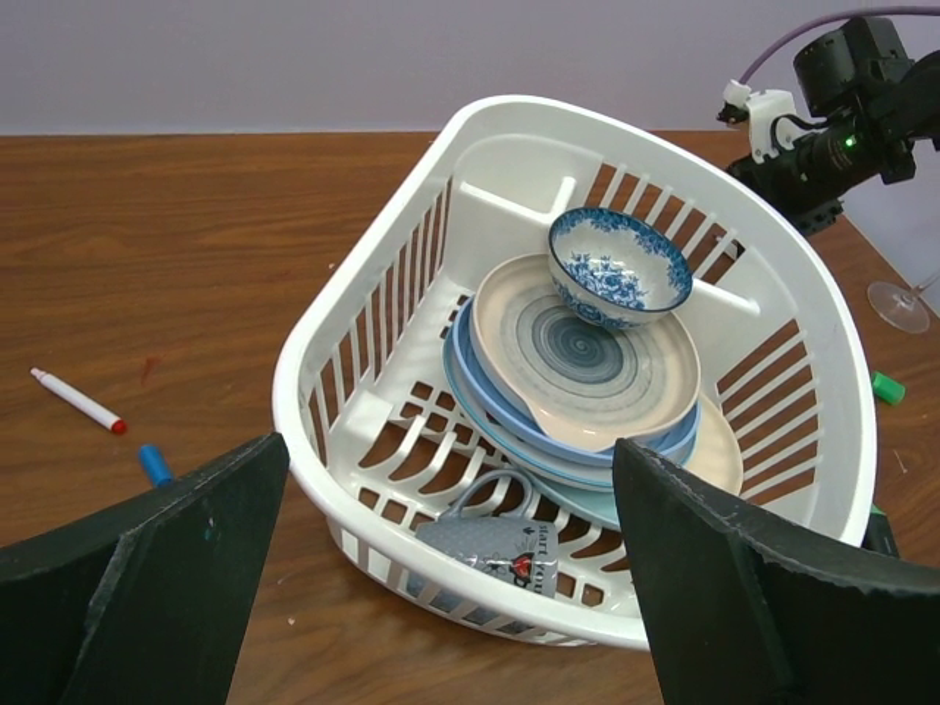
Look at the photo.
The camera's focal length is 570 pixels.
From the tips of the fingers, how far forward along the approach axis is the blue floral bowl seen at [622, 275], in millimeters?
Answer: 302 mm
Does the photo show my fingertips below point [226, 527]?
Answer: no
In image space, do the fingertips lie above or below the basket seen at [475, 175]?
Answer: below
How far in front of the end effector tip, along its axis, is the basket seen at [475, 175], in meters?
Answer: 0.353 m
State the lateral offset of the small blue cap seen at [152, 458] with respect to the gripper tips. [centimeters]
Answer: left 21.6 cm
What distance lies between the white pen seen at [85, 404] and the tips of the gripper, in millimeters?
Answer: 371 mm
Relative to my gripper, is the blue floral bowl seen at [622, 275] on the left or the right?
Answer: right
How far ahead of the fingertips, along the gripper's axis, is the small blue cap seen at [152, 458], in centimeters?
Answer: 12.8 cm
